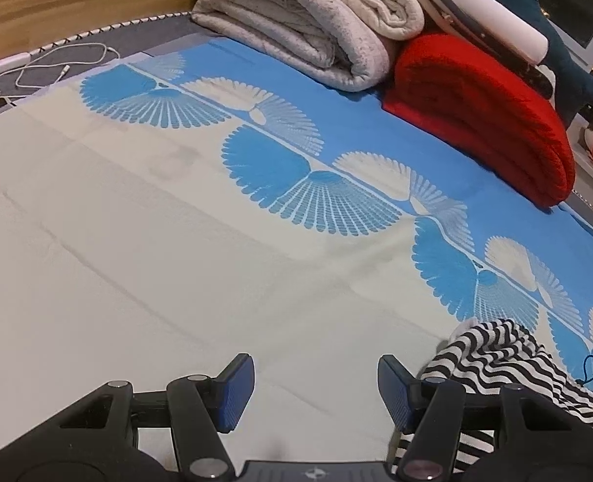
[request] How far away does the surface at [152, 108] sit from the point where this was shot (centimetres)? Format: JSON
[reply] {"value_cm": 48.8}
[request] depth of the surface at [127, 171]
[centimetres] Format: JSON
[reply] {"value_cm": 38.0}
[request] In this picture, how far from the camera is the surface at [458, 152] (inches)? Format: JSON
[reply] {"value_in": 32.9}
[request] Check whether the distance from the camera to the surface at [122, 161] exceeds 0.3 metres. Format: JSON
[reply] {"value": true}
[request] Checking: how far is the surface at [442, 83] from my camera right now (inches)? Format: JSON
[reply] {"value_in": 29.1}
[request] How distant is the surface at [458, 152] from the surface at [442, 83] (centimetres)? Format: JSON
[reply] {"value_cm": 18.7}
